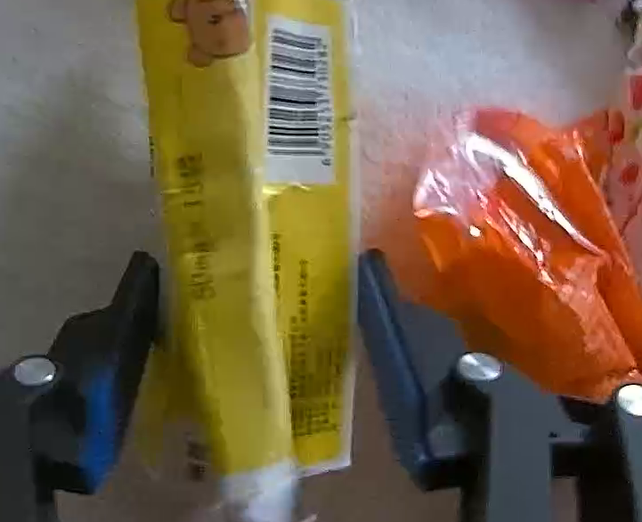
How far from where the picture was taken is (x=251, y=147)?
0.085 meters

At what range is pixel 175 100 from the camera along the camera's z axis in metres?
0.081

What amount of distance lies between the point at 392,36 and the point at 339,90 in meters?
0.055

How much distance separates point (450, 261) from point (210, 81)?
7.6cm

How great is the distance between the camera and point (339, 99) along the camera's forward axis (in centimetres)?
11.8

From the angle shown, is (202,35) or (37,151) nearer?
(202,35)

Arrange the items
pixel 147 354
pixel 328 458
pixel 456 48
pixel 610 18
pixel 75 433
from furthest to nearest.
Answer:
1. pixel 610 18
2. pixel 456 48
3. pixel 328 458
4. pixel 147 354
5. pixel 75 433

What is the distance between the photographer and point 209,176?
0.083 meters

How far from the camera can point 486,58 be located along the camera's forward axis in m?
0.176

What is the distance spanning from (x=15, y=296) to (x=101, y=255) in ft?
0.078

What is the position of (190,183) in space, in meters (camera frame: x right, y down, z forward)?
(-0.020, -0.012, 0.083)

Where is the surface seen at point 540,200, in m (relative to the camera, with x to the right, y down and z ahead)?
(0.059, -0.014, 0.138)

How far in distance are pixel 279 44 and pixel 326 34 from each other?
1.3 centimetres

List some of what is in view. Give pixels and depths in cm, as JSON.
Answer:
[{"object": "barcode", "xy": [300, 100], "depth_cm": 11.3}]

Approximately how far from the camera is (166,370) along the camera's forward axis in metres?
0.098

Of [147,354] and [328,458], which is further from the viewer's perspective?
[328,458]

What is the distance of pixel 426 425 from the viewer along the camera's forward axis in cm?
7.8

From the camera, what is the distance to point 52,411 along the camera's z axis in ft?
0.245
